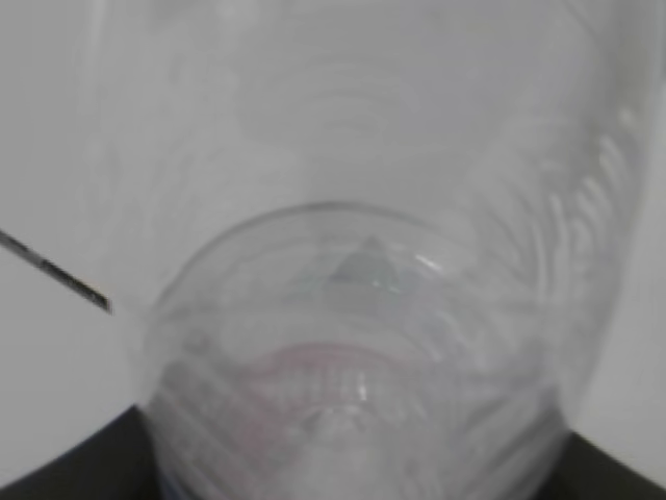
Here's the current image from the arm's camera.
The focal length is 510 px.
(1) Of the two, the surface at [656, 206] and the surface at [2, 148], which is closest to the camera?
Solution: the surface at [2, 148]
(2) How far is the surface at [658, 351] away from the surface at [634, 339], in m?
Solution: 0.017 m
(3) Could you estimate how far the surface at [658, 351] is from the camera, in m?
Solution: 0.270 m
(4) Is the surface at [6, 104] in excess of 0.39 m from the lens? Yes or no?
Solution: no
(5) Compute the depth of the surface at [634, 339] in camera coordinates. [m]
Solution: 0.286 m
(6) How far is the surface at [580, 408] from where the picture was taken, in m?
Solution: 0.285 m
